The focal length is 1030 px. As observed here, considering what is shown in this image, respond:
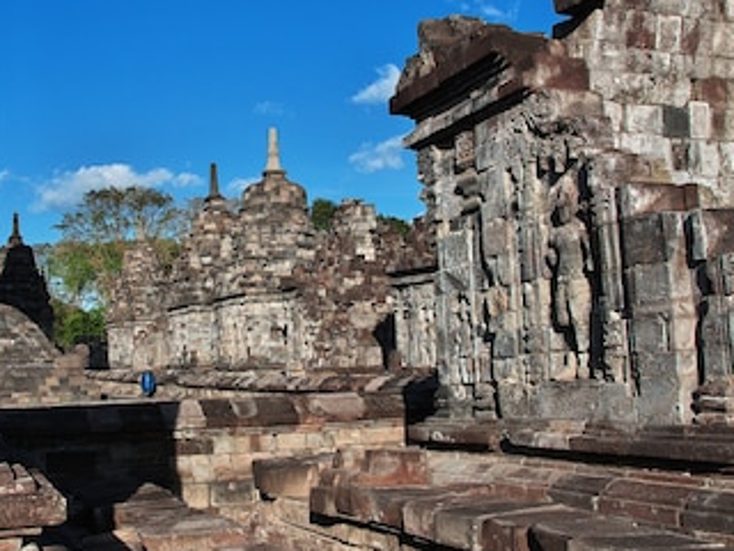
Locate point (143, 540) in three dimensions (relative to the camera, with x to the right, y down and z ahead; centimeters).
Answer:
(-131, 155, 594)

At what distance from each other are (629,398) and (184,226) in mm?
56648

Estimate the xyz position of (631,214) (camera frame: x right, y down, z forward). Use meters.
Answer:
(1.63, -0.38, 6.57)

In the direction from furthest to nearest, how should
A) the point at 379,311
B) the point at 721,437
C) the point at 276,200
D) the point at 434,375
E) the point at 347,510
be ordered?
the point at 276,200
the point at 379,311
the point at 434,375
the point at 347,510
the point at 721,437

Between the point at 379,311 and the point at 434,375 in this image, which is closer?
the point at 434,375

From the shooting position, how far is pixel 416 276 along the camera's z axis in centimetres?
1959

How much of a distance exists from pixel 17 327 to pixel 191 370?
5.14m

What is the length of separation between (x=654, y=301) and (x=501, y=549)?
185 cm

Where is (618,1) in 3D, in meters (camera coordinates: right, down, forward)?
(1.77, -1.95, 7.50)

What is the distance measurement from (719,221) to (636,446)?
138cm

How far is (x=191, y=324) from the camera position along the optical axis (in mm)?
28977

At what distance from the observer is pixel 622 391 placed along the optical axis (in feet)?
21.8

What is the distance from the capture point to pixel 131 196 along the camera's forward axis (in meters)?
61.8

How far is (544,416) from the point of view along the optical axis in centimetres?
726

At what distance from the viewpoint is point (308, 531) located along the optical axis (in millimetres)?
7829

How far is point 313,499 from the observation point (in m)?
7.49

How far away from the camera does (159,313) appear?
33.8m

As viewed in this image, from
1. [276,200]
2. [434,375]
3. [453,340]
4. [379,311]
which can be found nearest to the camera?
[453,340]

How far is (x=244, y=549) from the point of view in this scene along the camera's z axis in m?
6.01

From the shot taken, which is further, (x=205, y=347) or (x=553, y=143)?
(x=205, y=347)

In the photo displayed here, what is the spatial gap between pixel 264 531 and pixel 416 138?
3513 millimetres

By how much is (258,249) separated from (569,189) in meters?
19.7

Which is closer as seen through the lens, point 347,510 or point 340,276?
point 347,510
